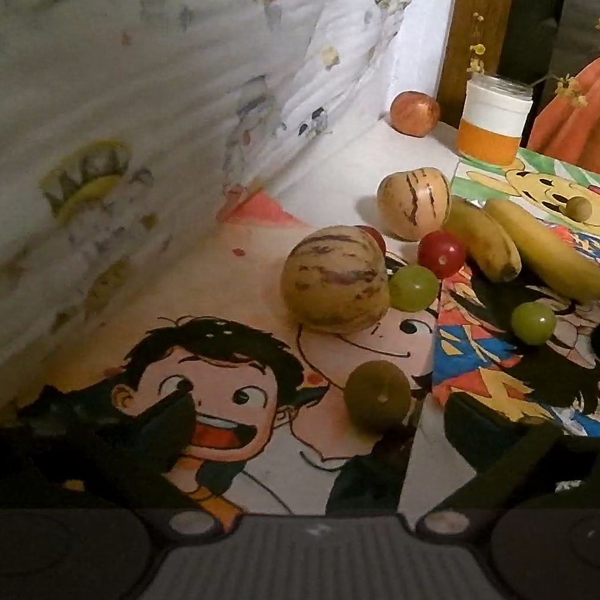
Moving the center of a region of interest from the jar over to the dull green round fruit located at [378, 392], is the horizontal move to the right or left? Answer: left
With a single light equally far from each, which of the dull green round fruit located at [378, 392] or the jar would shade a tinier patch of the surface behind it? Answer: the dull green round fruit
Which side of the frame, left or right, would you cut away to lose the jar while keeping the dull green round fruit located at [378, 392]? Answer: right
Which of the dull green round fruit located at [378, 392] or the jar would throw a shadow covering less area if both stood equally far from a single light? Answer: the dull green round fruit
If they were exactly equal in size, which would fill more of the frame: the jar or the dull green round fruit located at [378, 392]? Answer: the dull green round fruit
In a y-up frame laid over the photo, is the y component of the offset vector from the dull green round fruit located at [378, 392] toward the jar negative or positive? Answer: positive
